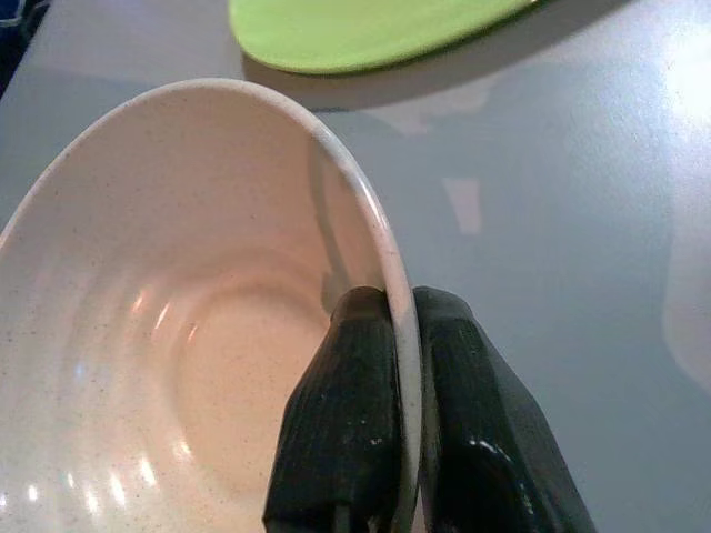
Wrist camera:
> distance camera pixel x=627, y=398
0.105 meters
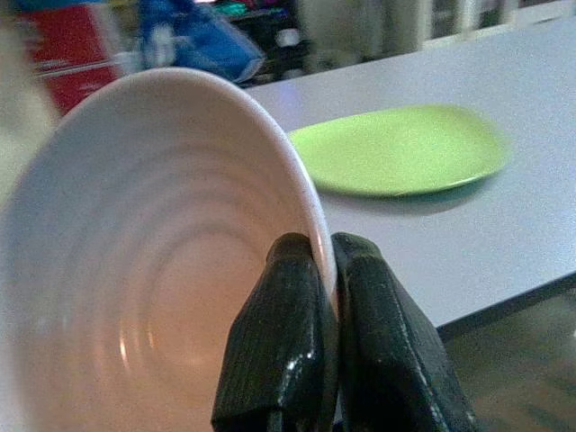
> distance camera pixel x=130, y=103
0.122 meters
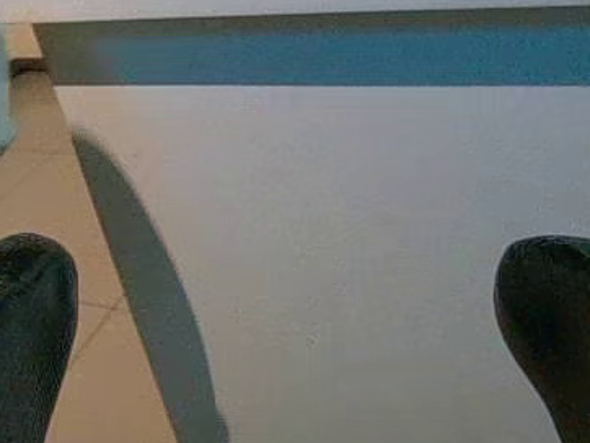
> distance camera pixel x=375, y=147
0.332 meters
